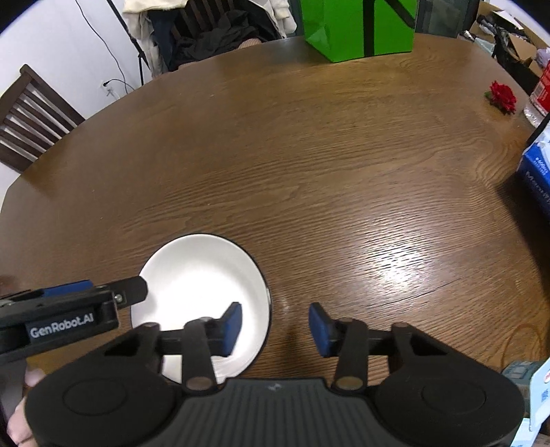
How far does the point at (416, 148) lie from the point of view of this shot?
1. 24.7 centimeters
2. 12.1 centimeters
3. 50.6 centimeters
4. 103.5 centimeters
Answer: 1
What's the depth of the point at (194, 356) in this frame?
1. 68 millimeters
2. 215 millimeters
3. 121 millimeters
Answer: 1
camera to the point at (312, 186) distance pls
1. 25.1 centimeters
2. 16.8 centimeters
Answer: 1
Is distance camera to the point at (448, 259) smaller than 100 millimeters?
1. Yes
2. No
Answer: 2
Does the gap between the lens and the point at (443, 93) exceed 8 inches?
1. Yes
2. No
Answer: 1
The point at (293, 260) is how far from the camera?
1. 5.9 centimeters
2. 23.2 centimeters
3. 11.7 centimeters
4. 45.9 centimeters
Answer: 2
